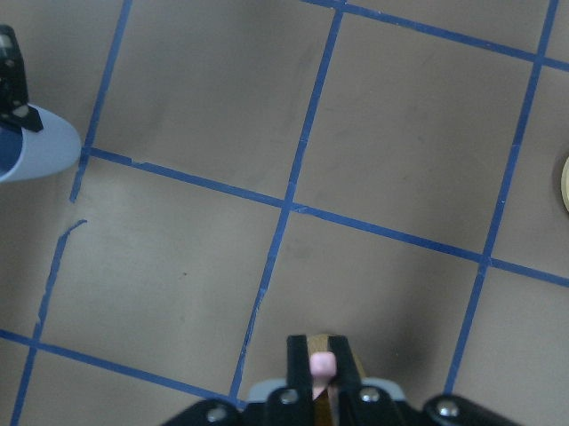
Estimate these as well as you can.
**Depth reading at the spot at 294,281 in metres? Tell me briefly.**
0.479 m from the camera.

**How far into the scene is the spot at 229,366, counting from the camera in metres? Answer in a sentence.**
I'd say 0.482 m.

**What is the distance between the spot at 294,281 and the spot at 229,366, measured point to point in metres? Tell me briefly.**
Just about 0.125 m.

**Would you say the spot at 247,219 lies more than 0.7 m from where the camera is? (yes/no)**
No

**Camera distance of the spot at 143,299 in metres? Tell me briefly.**
0.485 m from the camera.

**Find the distance between the spot at 452,113 and the camera. I need it in metres. Answer in a sentence.**
I'd say 0.472 m.

**Say the depth of the spot at 132,383. I need it in metres. Answer in a sentence.**
It's 0.487 m away.

**How far is the spot at 286,42 from me, looking through this camera in metres? Tell me briefly.**
Close to 0.478 m.

